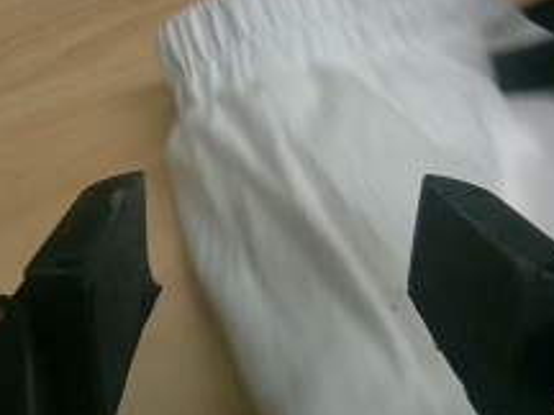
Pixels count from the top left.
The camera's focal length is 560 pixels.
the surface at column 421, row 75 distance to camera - 0.261 m
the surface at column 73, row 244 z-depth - 0.077 m
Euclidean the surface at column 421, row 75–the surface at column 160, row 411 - 0.185 m
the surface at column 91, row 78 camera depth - 0.248 m
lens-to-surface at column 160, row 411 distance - 0.166 m
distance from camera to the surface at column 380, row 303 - 0.182 m
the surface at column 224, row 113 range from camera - 0.229 m
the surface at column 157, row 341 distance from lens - 0.179 m
